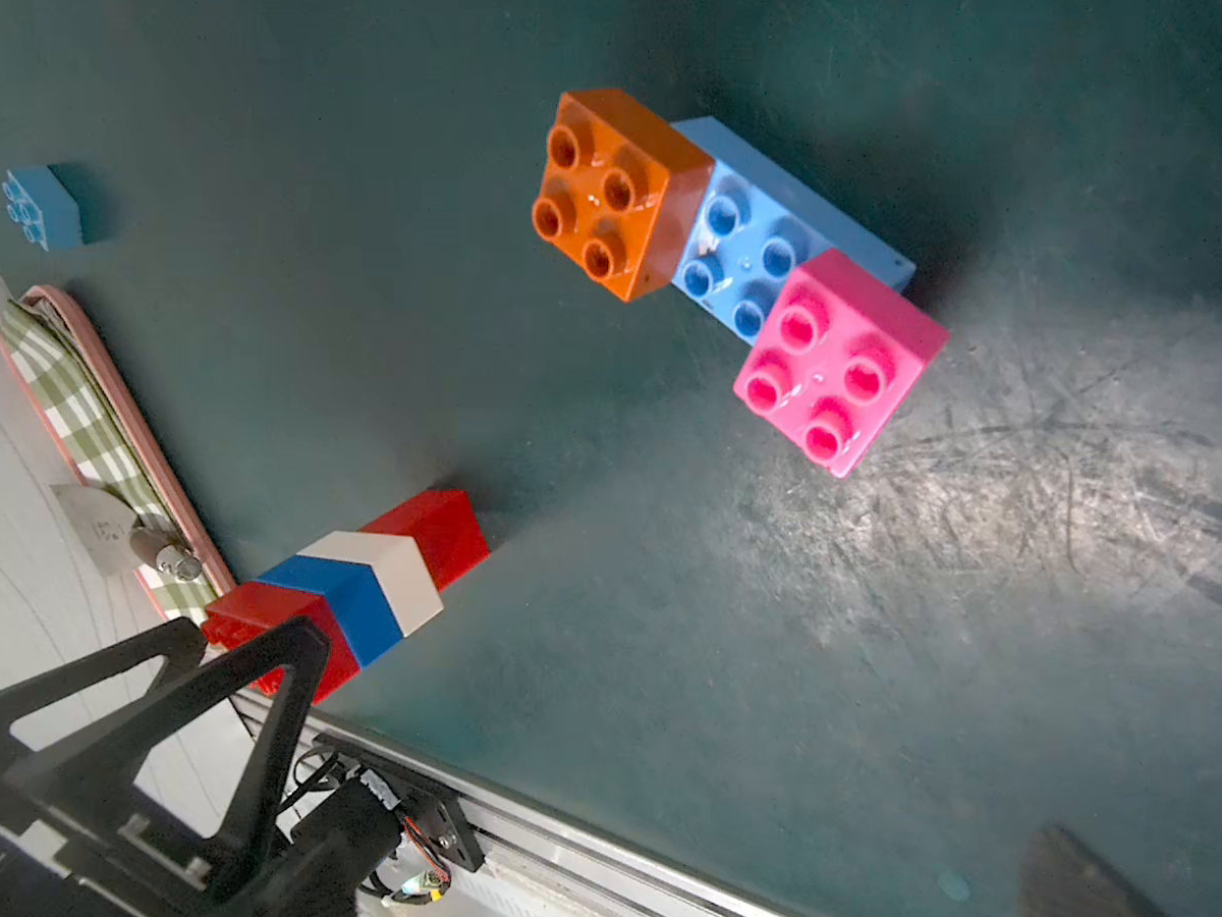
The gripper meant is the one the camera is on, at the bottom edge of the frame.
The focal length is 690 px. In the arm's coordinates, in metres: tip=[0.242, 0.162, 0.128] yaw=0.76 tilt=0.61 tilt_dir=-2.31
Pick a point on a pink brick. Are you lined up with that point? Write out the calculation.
Pink brick: at (842, 362)
Going straight down, the gripper lands at: (930, 498)
Gap right in the picture ≈ -0.015 m
Gap up in the picture ≈ 0.043 m
Picture right, in the arm's axes = (cos(yaw), sin(yaw)) = (cos(0.76), sin(0.76)) = (0.725, 0.689)
Picture up, in the arm's axes = (-sin(yaw), cos(yaw)) = (-0.689, 0.725)
Move = gap right × picture right + gap up × picture up = -0.015 × (0.725, 0.689) + 0.043 × (-0.689, 0.725) = (-0.041, 0.021) m
Goal = tip + move = (0.242, 0.162) + (-0.041, 0.021) = (0.201, 0.183) m
Distance to move = √((-0.041)² + 0.021²) = 0.046 m
Lined up (within 0.02 m)? 0.046 ≥ 0.02, so no
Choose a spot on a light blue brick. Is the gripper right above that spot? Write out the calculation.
Light blue brick: at (766, 235)
Going straight down, the gripper lands at: (930, 498)
Gap right in the picture ≈ -0.043 m
Gap up in the picture ≈ 0.060 m
Picture right, in the arm's axes = (cos(yaw), sin(yaw)) = (cos(0.76), sin(0.76)) = (0.725, 0.689)
Picture up, in the arm's axes = (-sin(yaw), cos(yaw)) = (-0.689, 0.725)
Move = gap right × picture right + gap up × picture up = -0.043 × (0.725, 0.689) + 0.060 × (-0.689, 0.725) = (-0.073, 0.014) m
Goal = tip + move = (0.242, 0.162) + (-0.073, 0.014) = (0.169, 0.176) m
Distance to move = √((-0.073)² + 0.014²) = 0.074 m
Lined up (within 0.02 m)? 0.074 ≥ 0.02, so no
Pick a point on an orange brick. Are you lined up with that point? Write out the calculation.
Orange brick: at (620, 187)
Going straight down, the gripper lands at: (930, 498)
Gap right in the picture ≈ -0.070 m
Gap up in the picture ≈ 0.070 m
Picture right, in the arm's axes = (cos(yaw), sin(yaw)) = (cos(0.76), sin(0.76)) = (0.725, 0.689)
Picture up, in the arm's axes = (-sin(yaw), cos(yaw)) = (-0.689, 0.725)
Move = gap right × picture right + gap up × picture up = -0.070 × (0.725, 0.689) + 0.070 × (-0.689, 0.725) = (-0.099, 0.003) m
Goal = tip + move = (0.242, 0.162) + (-0.099, 0.003) = (0.143, 0.165) m
Distance to move = √((-0.099)² + 0.003²) = 0.099 m
Lined up (within 0.02 m)? 0.099 ≥ 0.02, so no
